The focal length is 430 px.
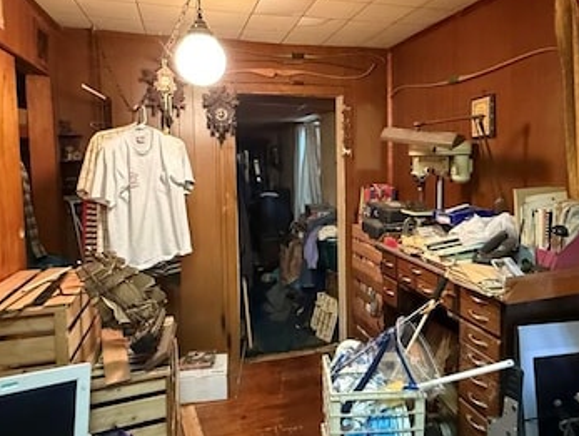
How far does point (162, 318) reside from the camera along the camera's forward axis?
78.1 inches

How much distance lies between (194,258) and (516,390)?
94.9 inches

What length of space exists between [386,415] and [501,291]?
690mm

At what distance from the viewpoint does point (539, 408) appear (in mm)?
1704

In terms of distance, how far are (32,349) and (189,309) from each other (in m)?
1.77

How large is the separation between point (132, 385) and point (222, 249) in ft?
5.53

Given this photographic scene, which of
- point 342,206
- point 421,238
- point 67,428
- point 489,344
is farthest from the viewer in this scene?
point 342,206

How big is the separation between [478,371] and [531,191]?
0.92 meters

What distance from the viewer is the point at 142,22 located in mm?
2926

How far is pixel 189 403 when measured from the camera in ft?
9.87

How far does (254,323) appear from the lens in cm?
440

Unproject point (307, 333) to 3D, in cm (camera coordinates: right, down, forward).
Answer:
(19, 106, 412)

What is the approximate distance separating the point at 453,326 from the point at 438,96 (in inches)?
62.5

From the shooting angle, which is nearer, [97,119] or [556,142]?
[556,142]

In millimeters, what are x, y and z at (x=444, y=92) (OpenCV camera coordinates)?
(1099, -885, 2927)

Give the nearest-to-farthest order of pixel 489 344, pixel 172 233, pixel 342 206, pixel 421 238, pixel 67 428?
pixel 67 428, pixel 489 344, pixel 421 238, pixel 172 233, pixel 342 206

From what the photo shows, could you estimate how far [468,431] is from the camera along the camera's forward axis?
76.4 inches

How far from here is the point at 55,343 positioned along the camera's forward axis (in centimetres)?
171

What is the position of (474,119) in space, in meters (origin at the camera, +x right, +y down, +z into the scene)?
(1.15, -0.61, 2.58)

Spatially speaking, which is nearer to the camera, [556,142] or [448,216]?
[556,142]

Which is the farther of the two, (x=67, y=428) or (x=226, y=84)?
(x=226, y=84)

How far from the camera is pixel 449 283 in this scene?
2011 mm

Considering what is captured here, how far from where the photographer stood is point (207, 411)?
2.90 meters
